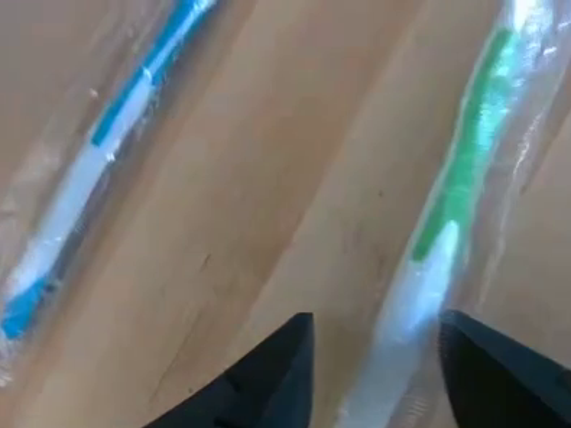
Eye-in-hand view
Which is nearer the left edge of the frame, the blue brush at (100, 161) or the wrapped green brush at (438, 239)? the blue brush
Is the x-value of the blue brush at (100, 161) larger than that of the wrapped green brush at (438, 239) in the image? no
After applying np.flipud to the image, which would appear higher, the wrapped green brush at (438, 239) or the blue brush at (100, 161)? the wrapped green brush
